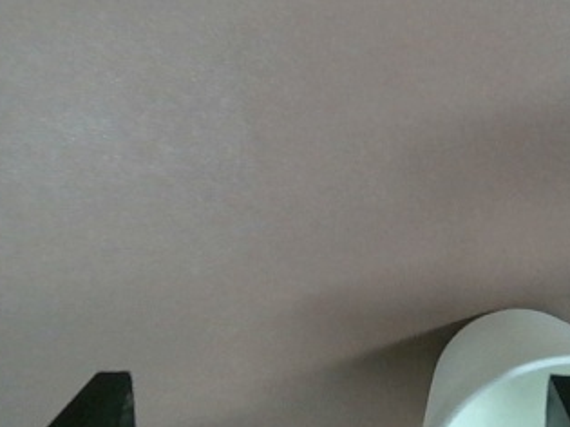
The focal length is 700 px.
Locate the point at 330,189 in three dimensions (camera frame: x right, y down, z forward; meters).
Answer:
(0.016, -0.009, 0.241)

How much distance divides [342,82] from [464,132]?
0.045 metres

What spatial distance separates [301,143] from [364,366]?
0.262ft

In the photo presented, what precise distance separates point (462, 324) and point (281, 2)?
0.127 m

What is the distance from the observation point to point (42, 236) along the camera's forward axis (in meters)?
0.259

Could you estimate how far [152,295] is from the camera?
25.5cm

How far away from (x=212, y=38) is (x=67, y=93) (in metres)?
0.054

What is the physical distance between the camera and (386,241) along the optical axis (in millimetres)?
240

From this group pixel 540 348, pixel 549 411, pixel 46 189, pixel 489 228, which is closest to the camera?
pixel 549 411

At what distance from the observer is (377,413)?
248 millimetres

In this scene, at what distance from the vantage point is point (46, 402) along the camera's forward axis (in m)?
0.266

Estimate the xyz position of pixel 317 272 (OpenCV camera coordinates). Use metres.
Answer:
(0.012, 0.020, 0.245)

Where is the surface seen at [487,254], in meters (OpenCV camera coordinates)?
(0.069, 0.014, 0.235)

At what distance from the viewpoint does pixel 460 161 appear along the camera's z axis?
0.765ft

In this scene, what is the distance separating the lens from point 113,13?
0.805ft

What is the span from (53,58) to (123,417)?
14.2 centimetres

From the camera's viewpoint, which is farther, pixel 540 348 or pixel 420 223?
pixel 420 223

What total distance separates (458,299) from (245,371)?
0.257ft

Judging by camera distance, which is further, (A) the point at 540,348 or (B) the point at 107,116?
(B) the point at 107,116

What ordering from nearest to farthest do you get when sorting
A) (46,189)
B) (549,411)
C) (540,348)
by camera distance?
(549,411) → (540,348) → (46,189)

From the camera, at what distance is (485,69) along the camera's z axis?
0.228m

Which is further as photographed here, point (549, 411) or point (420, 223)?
point (420, 223)

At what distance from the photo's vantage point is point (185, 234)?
0.823 feet
